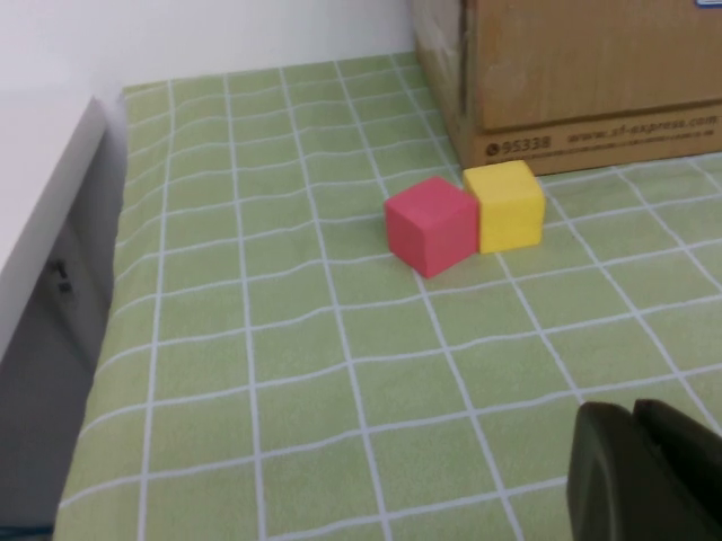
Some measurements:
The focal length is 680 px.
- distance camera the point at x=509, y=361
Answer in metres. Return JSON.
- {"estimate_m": 0.349}
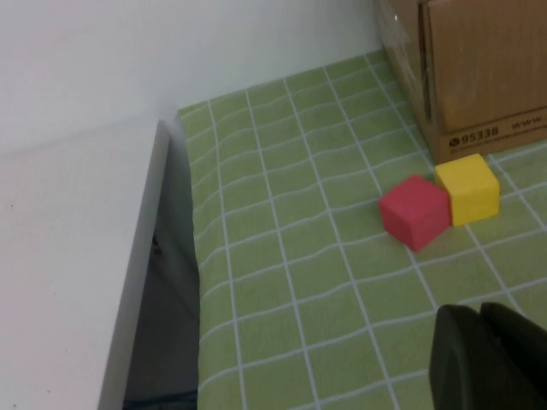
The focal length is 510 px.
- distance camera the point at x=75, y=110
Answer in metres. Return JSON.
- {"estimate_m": 0.709}
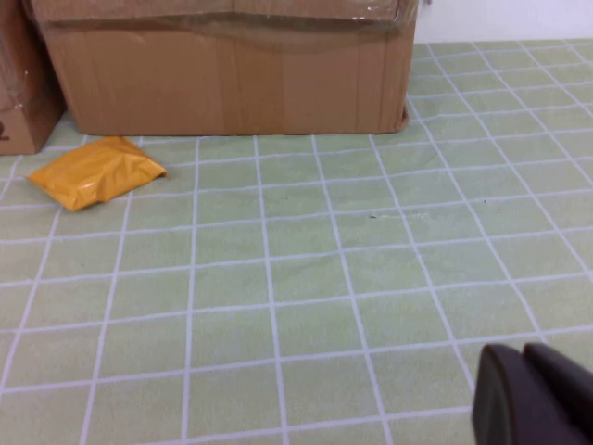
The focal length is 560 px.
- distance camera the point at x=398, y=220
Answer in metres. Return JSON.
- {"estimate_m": 0.396}
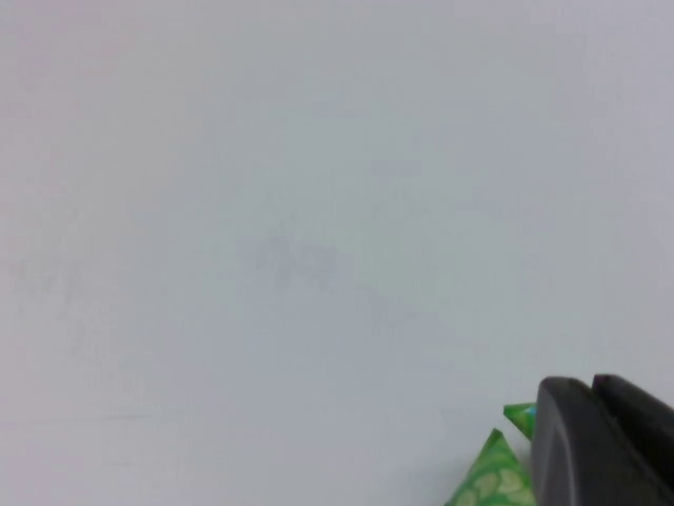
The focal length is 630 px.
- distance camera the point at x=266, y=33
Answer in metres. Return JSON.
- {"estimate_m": 0.371}
